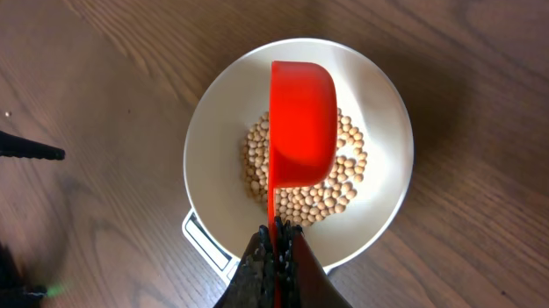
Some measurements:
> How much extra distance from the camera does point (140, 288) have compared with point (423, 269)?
The depth offset of point (140, 288) relative to point (423, 269) is 4.1 in.
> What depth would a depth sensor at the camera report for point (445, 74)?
The range from the camera to point (445, 74) is 10.4 in.
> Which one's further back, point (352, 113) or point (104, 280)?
Checking point (352, 113) against point (104, 280), the farther from the camera turns out to be point (104, 280).
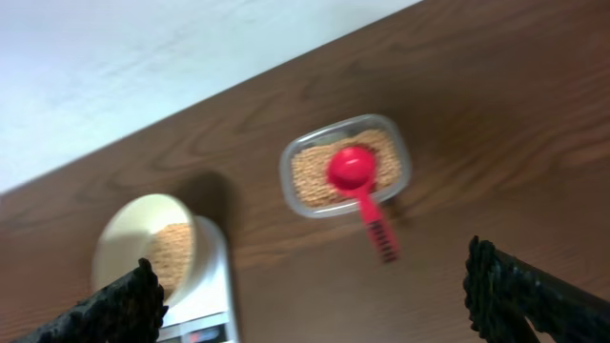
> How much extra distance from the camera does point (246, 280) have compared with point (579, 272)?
The depth offset of point (246, 280) relative to point (579, 272) is 4.9 in.
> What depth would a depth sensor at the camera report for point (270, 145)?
The range from the camera to point (270, 145) is 21.0 in.
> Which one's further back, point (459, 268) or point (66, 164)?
Checking point (459, 268) against point (66, 164), the farther from the camera turns out to be point (66, 164).
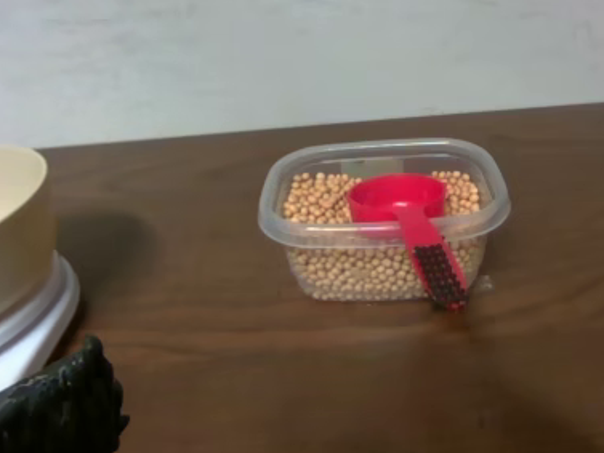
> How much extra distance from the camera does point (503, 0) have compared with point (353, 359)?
The depth offset of point (503, 0) relative to point (353, 359) is 8.1 in.
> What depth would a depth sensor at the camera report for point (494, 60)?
The range from the camera to point (494, 60) is 21.9 in.
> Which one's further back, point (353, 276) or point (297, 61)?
Checking point (353, 276) against point (297, 61), the farther from the camera turns out to be point (297, 61).
